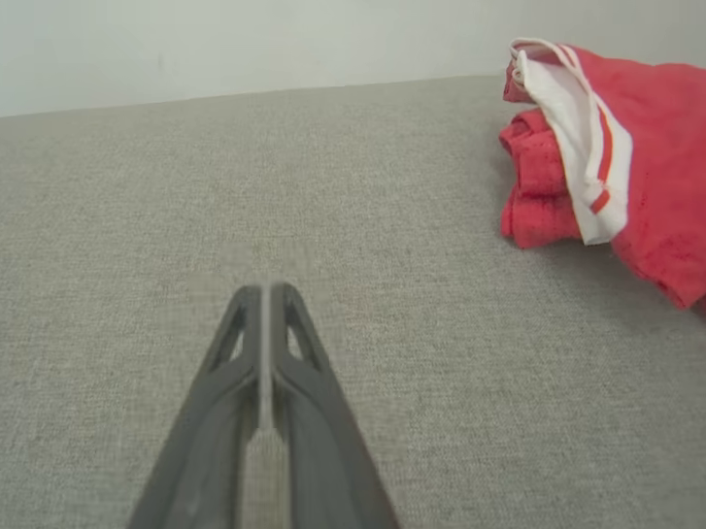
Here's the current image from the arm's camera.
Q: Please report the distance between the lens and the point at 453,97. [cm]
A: 37.8 cm
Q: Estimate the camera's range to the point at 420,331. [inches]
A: 7.5 in
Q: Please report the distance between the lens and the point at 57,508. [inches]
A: 5.3 in
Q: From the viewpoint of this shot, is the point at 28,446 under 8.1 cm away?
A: No
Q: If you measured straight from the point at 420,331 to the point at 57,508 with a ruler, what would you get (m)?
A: 0.141 m
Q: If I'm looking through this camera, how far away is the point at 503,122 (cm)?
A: 33.7 cm
